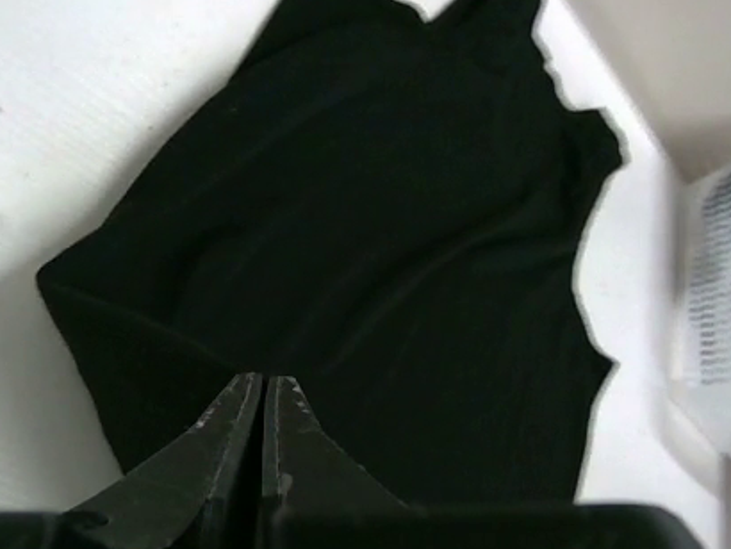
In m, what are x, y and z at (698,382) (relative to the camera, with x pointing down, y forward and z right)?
(0.109, 0.728, 0.330)

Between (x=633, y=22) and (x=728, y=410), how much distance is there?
39.3 centimetres

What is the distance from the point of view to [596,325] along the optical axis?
2.000 feet

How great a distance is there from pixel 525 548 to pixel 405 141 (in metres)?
0.416

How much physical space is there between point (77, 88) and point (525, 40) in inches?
15.78

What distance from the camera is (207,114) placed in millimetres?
322

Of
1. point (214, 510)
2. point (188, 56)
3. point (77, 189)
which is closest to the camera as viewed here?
point (214, 510)

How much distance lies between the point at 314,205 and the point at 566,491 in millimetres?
309

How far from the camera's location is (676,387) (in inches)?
28.79

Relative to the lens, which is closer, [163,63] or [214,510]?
[214,510]

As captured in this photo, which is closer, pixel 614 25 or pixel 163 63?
pixel 163 63

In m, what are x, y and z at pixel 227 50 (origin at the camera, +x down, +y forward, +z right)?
(-0.110, 0.342, -0.068)

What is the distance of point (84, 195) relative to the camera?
271 mm

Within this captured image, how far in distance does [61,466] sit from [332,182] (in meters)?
0.204

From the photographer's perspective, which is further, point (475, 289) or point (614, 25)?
point (614, 25)

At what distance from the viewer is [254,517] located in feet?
0.347

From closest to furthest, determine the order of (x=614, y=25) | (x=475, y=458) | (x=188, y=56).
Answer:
1. (x=188, y=56)
2. (x=475, y=458)
3. (x=614, y=25)

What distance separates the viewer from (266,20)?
0.367m

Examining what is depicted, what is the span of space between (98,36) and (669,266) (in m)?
0.650

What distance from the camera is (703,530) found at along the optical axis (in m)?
0.733

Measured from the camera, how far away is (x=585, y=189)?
617mm

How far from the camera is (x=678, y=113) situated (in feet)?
2.677

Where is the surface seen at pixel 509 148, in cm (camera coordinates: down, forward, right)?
(-9.2, 53.3, 10.4)
